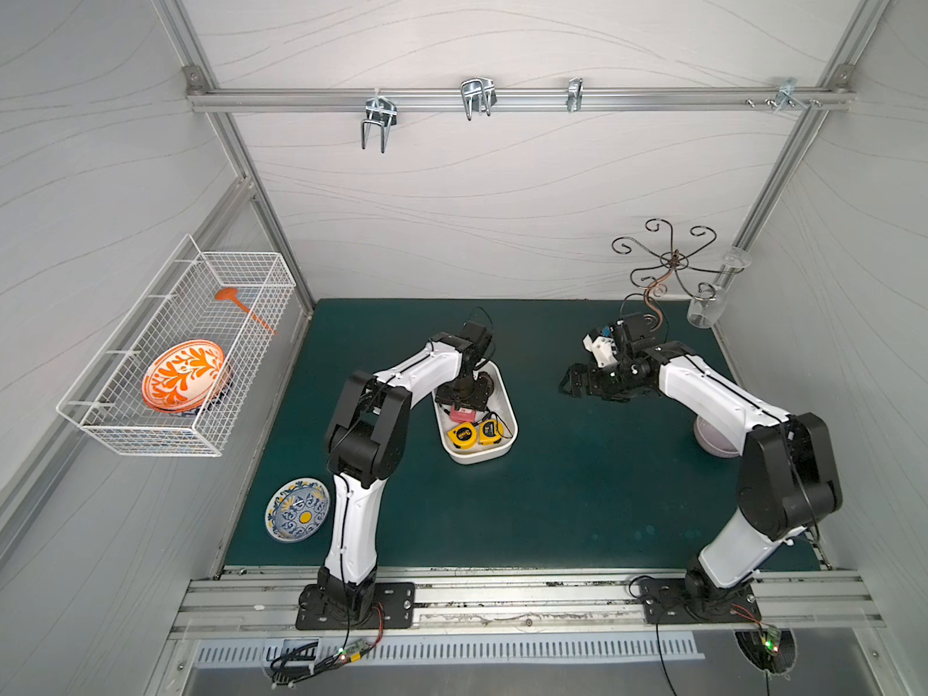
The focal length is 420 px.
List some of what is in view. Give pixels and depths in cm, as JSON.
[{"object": "black yellow tape measure", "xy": [490, 431], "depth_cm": 94.3}, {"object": "white storage box", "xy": [499, 404], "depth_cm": 100.7}, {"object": "pink tape measure", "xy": [459, 414], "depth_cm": 97.4}, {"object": "orange funnel", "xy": [224, 294], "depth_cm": 79.3}, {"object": "white wire basket", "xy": [177, 379], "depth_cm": 64.4}, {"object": "metal bracket hook", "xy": [787, 97], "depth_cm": 78.4}]
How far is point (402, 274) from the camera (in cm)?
119.8
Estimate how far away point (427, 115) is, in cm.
87.0
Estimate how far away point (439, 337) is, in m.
0.759
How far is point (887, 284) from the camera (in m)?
0.730
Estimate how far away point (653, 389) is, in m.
0.671
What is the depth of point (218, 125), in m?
0.840
